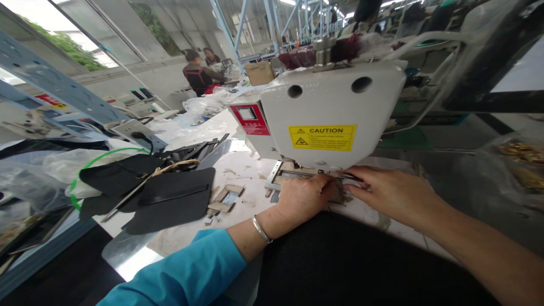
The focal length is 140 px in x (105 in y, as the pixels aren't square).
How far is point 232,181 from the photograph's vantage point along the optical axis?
352mm

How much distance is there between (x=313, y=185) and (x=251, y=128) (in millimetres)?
142

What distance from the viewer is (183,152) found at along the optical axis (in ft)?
1.79

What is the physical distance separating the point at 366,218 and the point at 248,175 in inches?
10.59

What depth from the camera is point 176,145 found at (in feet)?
2.05

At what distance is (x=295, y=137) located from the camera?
0.501ft

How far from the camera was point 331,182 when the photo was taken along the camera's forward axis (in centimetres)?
24.4

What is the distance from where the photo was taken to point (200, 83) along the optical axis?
2.12m

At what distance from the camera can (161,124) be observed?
953 millimetres

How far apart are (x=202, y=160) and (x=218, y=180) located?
167 millimetres

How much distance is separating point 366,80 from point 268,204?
0.956ft

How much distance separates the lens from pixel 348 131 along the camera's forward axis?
12.4cm

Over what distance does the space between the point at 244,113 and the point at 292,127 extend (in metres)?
0.06

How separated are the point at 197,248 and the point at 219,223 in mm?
91

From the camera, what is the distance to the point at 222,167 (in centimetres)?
40.1

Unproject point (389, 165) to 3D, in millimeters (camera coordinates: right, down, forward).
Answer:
(246, 33, 290)

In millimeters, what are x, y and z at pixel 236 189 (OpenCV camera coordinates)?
(-93, 113, 325)

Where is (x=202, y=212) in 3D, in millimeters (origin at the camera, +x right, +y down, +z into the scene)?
(-158, 170, 296)
